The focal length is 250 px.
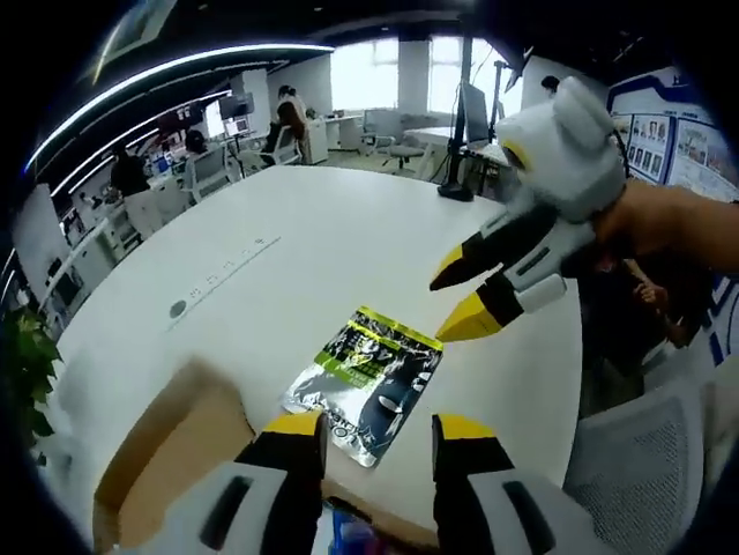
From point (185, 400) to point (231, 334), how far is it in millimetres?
117

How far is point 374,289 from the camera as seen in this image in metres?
0.344

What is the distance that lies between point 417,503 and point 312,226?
1.619 feet

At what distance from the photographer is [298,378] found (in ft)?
0.811

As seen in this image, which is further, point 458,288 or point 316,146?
point 316,146

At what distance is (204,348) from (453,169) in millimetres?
794

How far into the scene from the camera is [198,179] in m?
1.570

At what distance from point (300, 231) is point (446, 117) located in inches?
158.57

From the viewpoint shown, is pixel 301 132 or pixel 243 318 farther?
pixel 301 132

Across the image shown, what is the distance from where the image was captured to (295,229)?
0.468m

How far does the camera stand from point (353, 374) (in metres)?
0.252

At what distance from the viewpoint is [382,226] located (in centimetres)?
46.7

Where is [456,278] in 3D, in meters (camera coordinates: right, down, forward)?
(0.066, -0.021, 0.204)

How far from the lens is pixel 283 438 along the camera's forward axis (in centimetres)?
7.8

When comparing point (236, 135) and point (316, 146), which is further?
point (316, 146)

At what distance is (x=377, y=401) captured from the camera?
0.754 ft

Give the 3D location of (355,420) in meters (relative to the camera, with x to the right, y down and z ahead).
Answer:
(-0.025, 0.114, 0.217)

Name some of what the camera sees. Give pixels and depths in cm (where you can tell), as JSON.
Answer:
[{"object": "open cardboard shoe box", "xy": [173, 445]}, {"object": "grey mesh chair", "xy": [647, 464]}, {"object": "white table", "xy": [288, 266], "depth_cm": 38.3}]
